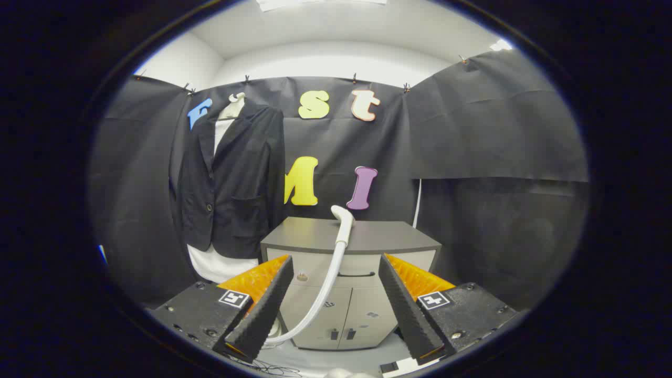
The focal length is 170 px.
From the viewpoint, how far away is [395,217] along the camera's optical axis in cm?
106.9

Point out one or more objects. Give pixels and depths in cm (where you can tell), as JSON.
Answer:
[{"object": "white cable", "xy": [328, 281]}, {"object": "white shirt", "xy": [218, 264], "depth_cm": 45.5}, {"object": "dark blazer", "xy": [233, 178], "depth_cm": 47.7}, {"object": "grey cabinet", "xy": [388, 237], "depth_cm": 52.8}, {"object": "pale floor", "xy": [325, 362]}]

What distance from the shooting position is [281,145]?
54.2 centimetres

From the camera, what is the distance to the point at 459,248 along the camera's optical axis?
632 mm

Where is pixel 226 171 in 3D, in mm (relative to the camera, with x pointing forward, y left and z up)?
(472, 388, 76)

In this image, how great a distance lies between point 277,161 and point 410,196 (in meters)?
0.844

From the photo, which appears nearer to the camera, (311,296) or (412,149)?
(311,296)

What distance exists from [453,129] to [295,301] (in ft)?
3.317

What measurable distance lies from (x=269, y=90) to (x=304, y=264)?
123.7 centimetres

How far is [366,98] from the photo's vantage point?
0.953m

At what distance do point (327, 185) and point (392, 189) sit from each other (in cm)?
41.5

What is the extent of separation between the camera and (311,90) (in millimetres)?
938

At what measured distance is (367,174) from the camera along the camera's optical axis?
3.449 ft

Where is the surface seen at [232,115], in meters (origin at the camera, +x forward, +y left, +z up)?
(0.488, 0.422, 0.340)

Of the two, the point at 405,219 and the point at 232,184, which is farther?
the point at 405,219

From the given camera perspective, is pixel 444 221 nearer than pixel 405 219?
Yes

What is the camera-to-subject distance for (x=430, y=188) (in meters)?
0.894

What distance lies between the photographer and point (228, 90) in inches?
33.95
